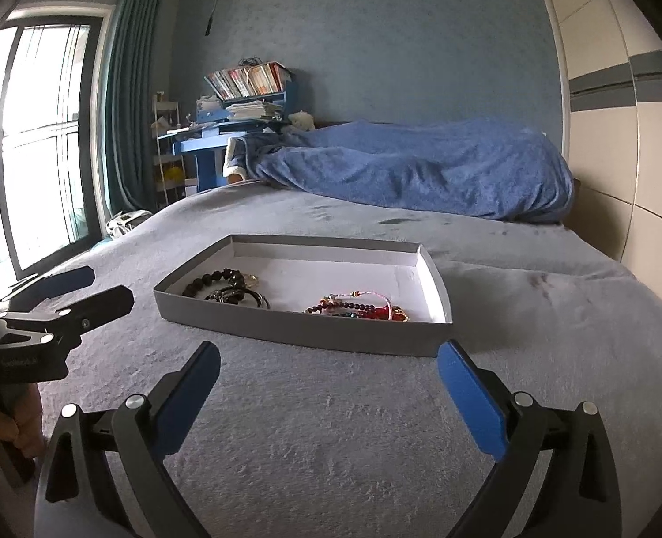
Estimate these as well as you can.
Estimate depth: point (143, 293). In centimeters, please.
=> Roughly 30.1 centimeters.
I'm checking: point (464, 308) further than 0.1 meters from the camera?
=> Yes.
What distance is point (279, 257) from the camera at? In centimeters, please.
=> Roughly 40.4 centimeters.
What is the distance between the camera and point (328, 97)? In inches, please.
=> Roughly 60.7 inches.
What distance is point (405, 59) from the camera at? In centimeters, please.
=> Roughly 130.5 centimeters.
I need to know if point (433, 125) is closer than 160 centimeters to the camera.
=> Yes.
